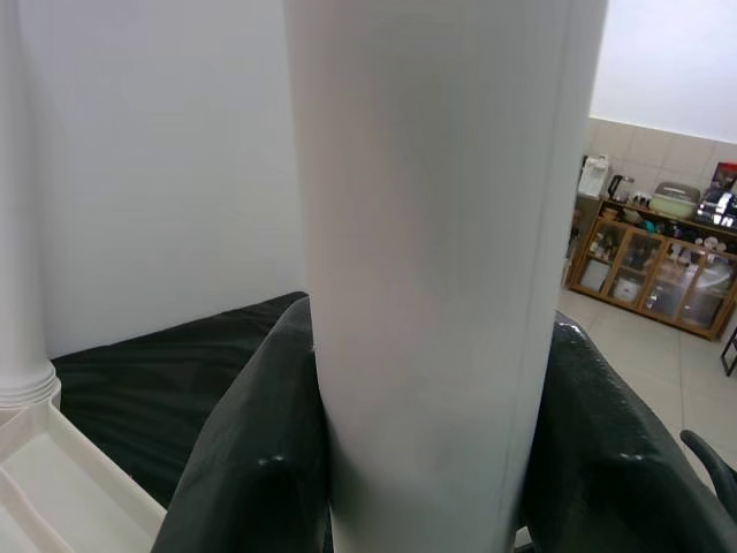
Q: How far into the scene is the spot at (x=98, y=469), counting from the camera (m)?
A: I'd estimate 0.413 m.
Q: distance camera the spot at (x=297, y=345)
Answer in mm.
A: Depth: 69 mm.
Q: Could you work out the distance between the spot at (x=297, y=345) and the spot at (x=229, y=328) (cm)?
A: Close to 70.8 cm.
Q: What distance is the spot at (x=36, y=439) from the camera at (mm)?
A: Somewhere near 432 mm.
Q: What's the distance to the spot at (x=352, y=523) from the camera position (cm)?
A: Depth: 6.7 cm.
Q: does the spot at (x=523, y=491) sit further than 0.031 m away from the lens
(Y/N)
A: Y
